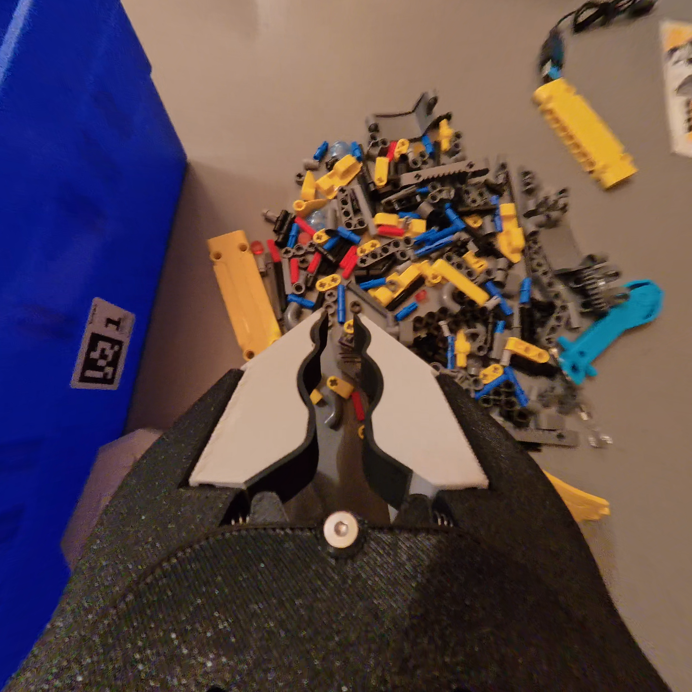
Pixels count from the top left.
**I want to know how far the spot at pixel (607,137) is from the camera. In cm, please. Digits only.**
20.2

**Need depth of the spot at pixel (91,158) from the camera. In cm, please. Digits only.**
11.5

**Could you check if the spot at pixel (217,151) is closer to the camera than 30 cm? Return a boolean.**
True

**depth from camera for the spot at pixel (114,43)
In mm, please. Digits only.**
119

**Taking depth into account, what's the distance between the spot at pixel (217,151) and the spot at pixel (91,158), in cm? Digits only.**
10.1

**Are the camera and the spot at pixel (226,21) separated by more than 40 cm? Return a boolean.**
False

